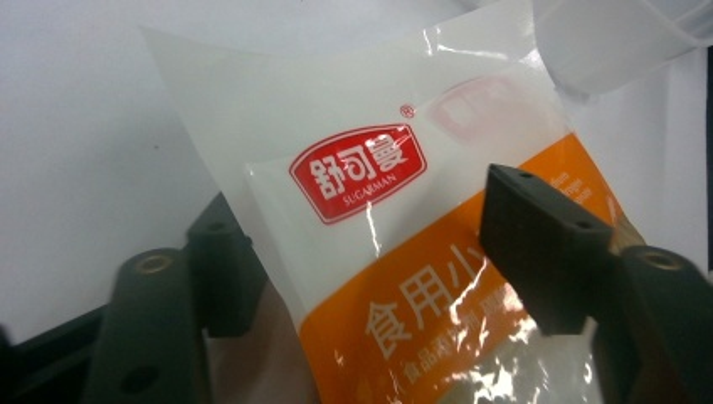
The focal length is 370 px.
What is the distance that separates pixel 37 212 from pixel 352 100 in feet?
0.297

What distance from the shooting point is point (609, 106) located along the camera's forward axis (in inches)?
8.26

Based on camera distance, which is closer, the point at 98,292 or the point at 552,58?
the point at 98,292

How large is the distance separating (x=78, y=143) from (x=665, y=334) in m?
0.129

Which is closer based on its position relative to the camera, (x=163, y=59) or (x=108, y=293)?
(x=108, y=293)

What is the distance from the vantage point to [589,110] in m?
0.200

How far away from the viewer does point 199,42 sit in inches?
4.62

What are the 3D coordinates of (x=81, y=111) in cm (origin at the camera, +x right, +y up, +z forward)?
(-7.4, 2.4, 9.7)

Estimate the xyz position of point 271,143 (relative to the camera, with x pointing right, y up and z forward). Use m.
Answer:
(-0.025, 0.017, 0.106)

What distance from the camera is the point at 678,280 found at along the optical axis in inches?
2.47

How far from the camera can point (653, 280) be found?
63 mm

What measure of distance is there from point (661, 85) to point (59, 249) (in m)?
0.336

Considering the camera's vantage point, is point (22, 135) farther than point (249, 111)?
No

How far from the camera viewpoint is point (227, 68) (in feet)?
0.386

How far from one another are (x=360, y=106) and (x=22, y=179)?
0.303 feet

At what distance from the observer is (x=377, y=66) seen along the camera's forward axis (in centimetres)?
14.4

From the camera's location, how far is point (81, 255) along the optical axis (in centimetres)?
8.6

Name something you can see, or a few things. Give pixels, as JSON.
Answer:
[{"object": "bag", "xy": [370, 169]}]
